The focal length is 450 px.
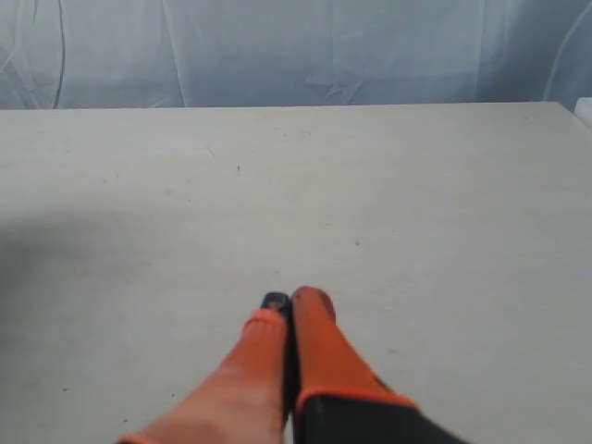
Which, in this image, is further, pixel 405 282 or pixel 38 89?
pixel 38 89

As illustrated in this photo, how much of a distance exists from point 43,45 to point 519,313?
77.5cm

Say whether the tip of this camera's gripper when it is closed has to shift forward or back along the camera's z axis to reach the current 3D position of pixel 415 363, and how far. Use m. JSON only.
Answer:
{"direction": "forward", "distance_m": 0.189}

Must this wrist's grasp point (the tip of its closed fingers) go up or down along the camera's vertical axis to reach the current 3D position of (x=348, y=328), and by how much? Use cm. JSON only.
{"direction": "down", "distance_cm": 6.0}

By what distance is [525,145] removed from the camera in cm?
55.4

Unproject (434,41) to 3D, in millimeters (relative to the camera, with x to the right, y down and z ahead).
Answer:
(207, -242, 683)

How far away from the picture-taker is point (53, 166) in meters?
0.554

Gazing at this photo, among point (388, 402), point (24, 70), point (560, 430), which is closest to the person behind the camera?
point (388, 402)

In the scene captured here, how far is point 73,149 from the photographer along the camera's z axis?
58.7cm

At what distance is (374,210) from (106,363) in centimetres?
27.2

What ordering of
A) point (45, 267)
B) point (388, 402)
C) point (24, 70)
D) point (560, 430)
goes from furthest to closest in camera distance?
point (24, 70) → point (45, 267) → point (560, 430) → point (388, 402)

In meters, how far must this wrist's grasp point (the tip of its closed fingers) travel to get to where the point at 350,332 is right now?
0.224

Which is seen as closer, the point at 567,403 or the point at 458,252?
the point at 567,403

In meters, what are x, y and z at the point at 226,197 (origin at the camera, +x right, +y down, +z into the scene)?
(-0.073, -0.007, 0.484)

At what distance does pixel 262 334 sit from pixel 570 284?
357 mm

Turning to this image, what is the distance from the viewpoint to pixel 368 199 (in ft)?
1.548

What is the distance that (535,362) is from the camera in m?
0.308

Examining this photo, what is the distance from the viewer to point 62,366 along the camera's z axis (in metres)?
0.315

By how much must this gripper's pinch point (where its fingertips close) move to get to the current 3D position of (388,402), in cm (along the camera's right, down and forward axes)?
(1.5, -0.2, -5.1)

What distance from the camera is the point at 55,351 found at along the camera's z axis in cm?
32.7

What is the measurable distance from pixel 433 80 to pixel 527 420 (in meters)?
0.552

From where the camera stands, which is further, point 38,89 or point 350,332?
point 38,89

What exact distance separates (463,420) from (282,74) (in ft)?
1.905

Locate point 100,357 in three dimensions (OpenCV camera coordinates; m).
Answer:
(-0.136, 0.107, 0.321)

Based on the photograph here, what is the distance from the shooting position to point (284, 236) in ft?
1.399

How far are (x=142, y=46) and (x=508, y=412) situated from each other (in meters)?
0.692

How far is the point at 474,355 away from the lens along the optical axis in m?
0.313
